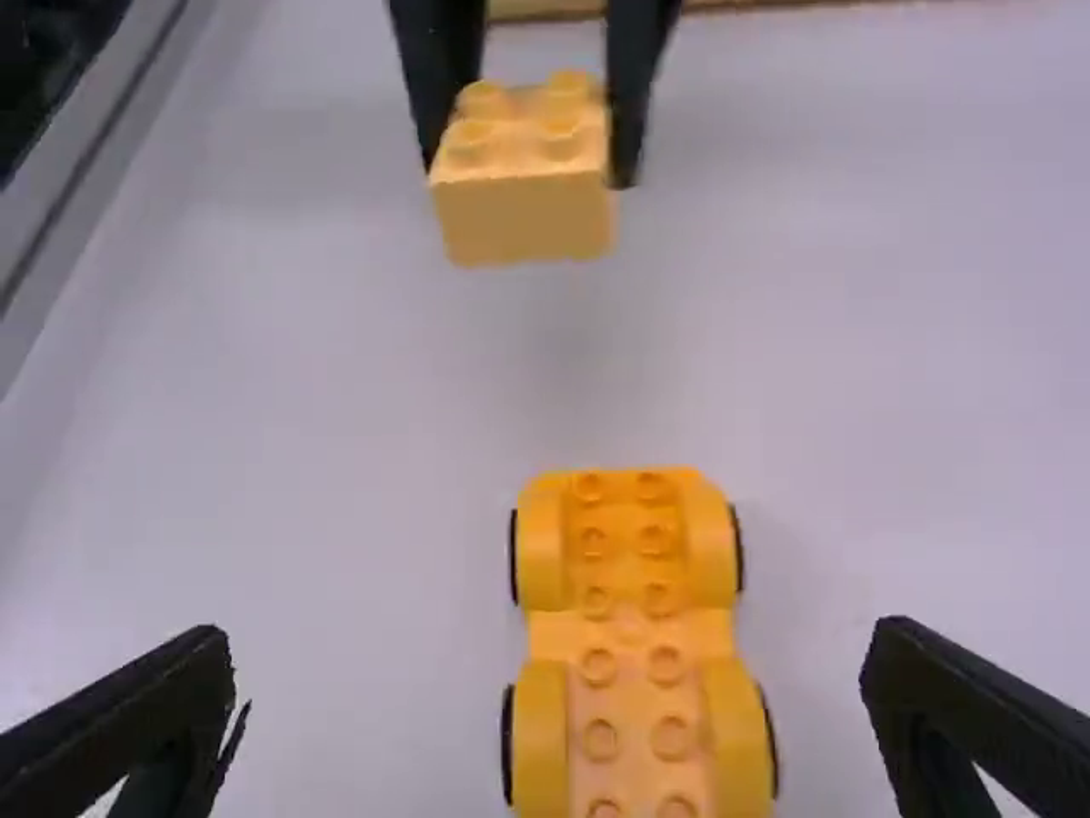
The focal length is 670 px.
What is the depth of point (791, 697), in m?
0.17
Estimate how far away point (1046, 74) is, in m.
0.32
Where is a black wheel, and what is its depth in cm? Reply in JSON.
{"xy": [513, 527], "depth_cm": 17.8}
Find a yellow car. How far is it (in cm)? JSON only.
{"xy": [634, 716], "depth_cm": 14.7}
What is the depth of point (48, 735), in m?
0.06
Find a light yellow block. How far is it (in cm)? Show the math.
Pixel: (520, 169)
Endpoints: (430, 175), (607, 162)
Span in the image = √((607 - 430)² + (175 - 162)²) = 177 px
Physical span ≈ 3.1 cm
Depth = focal length · physical span / span in the image = 670 · 3.1 / 177 = 11.7 cm
